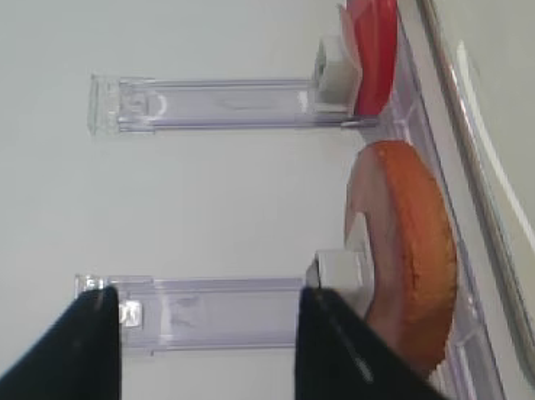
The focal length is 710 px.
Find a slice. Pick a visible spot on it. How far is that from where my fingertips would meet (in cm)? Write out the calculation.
Where the fingertips would meet: pixel (209, 316), depth ≈ 12.1 cm
Slice: pixel (393, 187), depth ≈ 26.1 cm
Forward = object depth − fingertip depth = 26.1 − 12.1 = 14.0 cm
Right of the fingertips ≈ 6.9 cm
Down from the fingertips ≈ -1.5 cm
Distance = √(forward² + right² + down²) = √(14.0² + 6.9² + (-1.5)²) = 15.7 cm
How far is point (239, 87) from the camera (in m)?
0.41
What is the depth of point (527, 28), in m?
0.44
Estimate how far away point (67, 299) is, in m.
0.33
